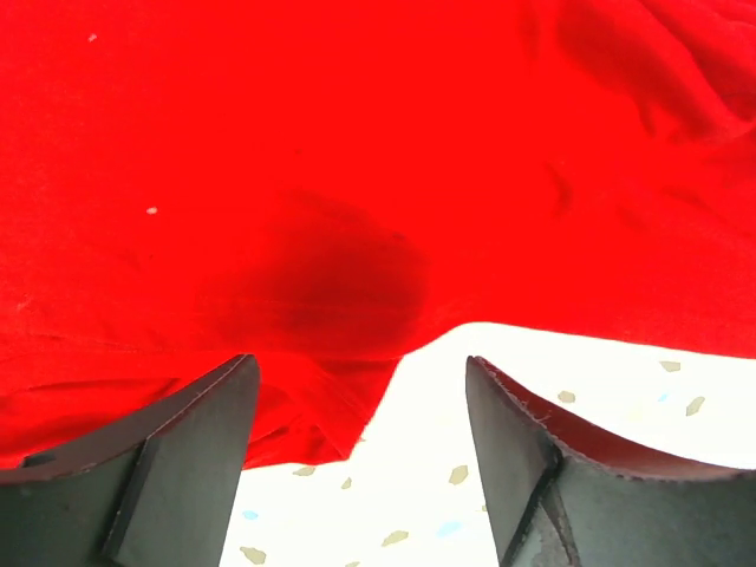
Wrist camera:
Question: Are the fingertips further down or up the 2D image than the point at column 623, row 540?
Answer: up

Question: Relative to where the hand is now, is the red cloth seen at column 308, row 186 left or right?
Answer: left

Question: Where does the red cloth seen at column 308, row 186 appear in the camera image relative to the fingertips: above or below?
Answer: above

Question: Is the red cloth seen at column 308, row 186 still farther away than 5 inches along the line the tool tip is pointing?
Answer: no

